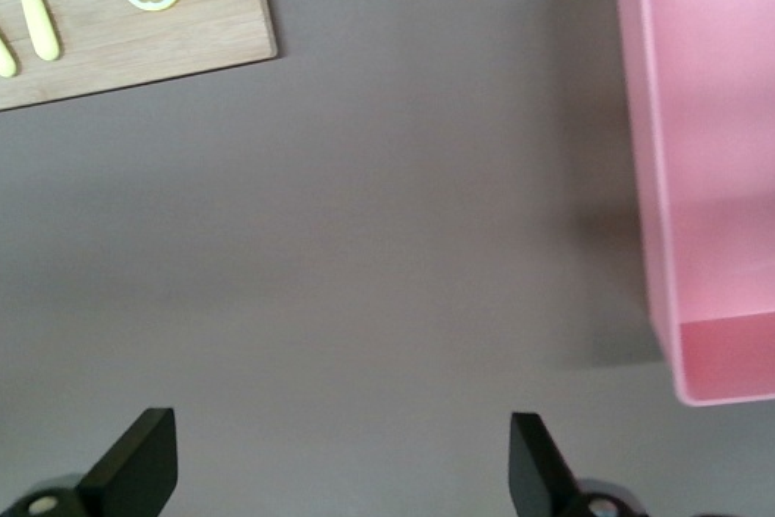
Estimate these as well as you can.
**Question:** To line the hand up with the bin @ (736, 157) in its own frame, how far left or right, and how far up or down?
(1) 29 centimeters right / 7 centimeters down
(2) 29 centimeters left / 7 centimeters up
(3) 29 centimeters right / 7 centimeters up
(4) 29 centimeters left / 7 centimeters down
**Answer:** (3)

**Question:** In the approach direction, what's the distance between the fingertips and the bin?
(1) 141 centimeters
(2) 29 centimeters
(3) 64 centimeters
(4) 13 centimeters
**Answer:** (2)

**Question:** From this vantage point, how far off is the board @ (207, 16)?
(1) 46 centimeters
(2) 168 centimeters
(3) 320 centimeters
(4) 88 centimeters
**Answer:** (1)

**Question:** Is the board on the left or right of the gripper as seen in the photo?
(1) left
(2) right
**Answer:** (1)

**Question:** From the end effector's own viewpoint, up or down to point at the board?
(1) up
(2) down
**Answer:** (1)

